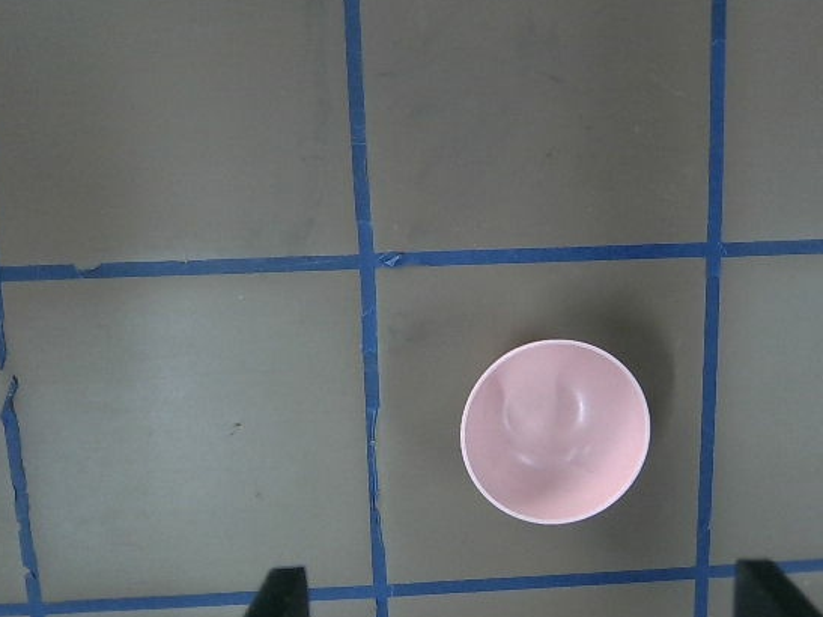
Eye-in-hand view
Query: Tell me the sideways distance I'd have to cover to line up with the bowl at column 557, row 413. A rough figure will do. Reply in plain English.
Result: Seen from the wrist camera, the bowl at column 557, row 413 is offset from the fingertips by 5 centimeters to the right.
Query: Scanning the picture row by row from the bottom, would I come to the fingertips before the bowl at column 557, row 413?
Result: Yes.
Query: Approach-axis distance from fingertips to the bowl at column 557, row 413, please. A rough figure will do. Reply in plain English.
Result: Projected onto the approach axis, the distance from the fingertips to the bowl at column 557, row 413 comes to 32 centimeters.
